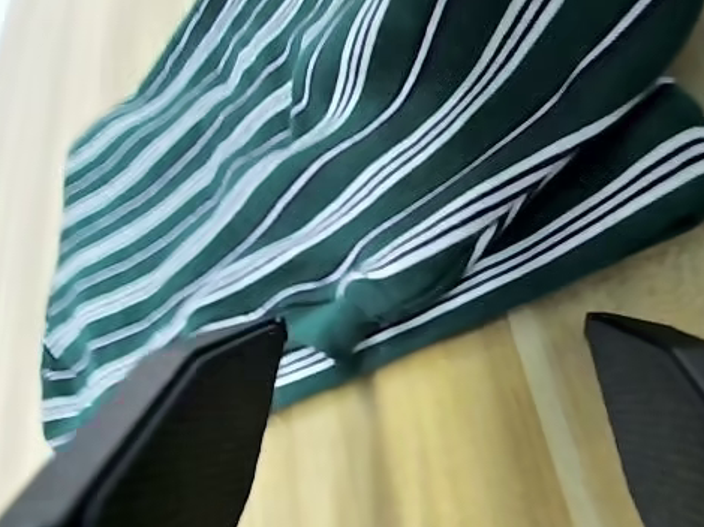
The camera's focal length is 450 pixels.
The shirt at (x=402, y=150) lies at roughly 0.14 m from the camera.
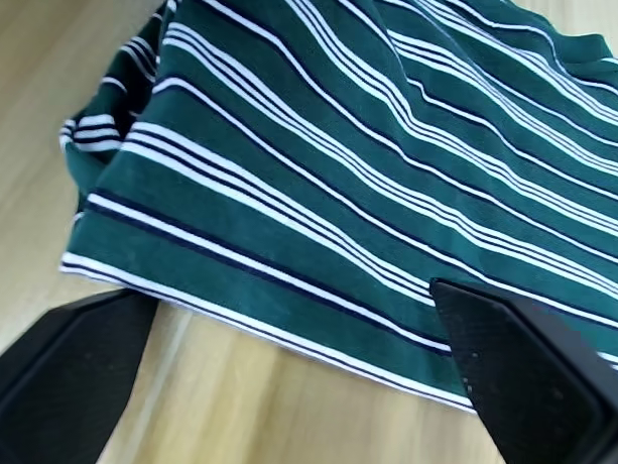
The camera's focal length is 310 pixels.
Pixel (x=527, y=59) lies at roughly 0.19 m from the camera.
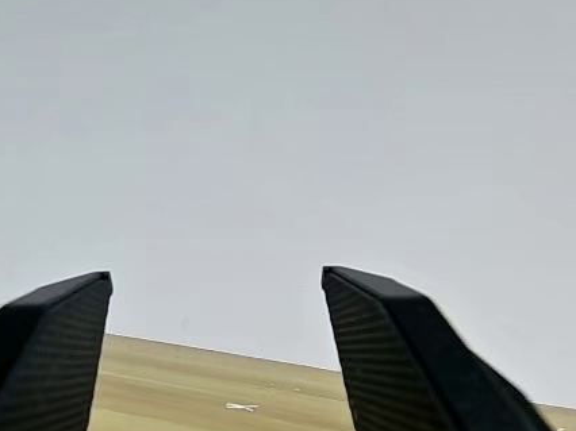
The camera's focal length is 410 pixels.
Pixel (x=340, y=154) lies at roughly 0.53 m from the camera.
